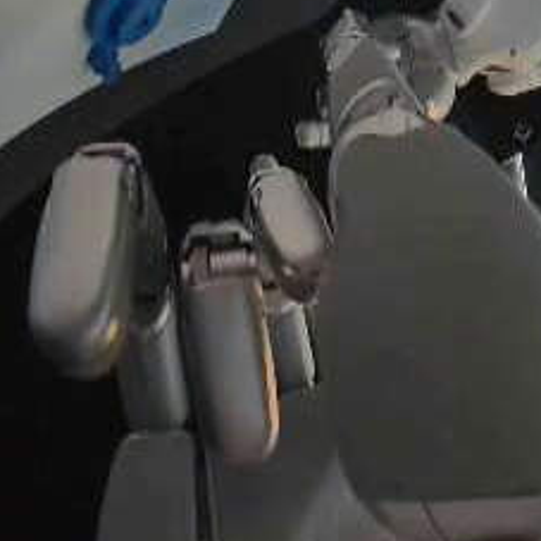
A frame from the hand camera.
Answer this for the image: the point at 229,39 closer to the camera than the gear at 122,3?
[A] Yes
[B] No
[B]
